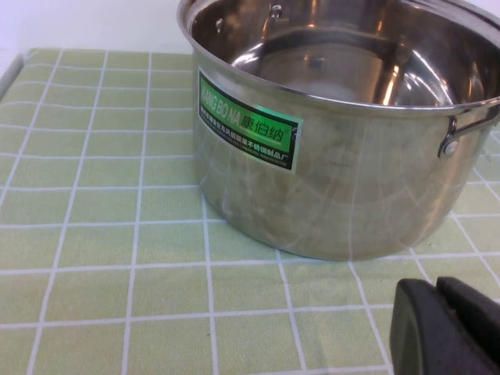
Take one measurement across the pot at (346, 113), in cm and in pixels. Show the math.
Real span: about 19.6 cm
Opposite edges: (194, 130), (490, 130)
Span in the image = 490 - 194 = 296 px
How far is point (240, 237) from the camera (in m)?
0.350
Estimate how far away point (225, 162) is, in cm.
32.2
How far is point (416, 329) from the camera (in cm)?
9.1
